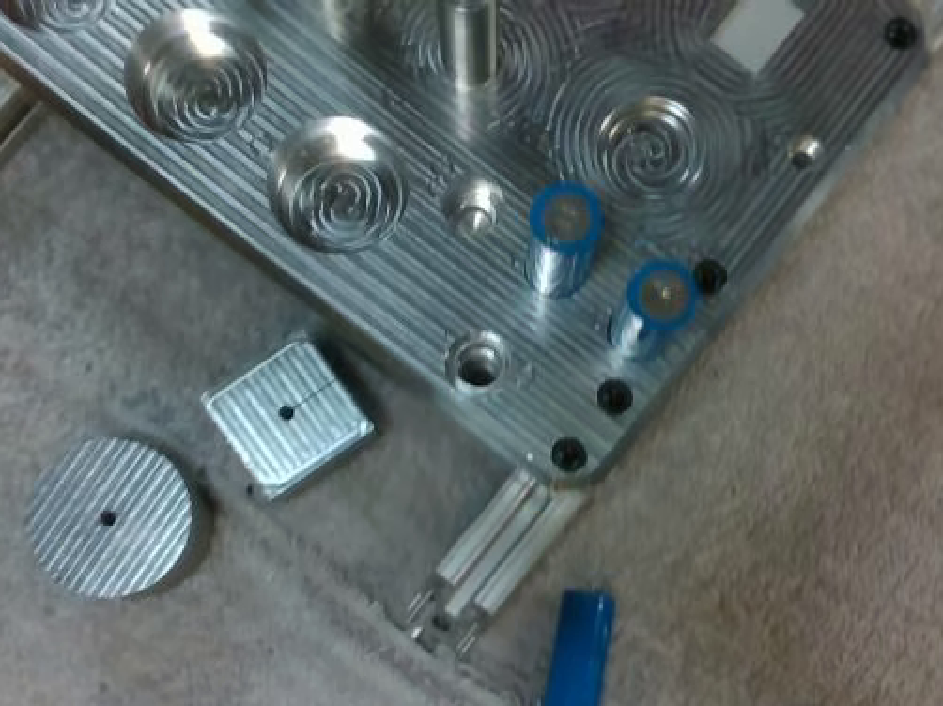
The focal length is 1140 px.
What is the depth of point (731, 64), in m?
0.343
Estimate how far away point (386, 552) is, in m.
0.383
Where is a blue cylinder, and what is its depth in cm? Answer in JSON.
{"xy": [587, 611], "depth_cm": 37.1}
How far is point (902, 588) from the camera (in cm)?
38.9
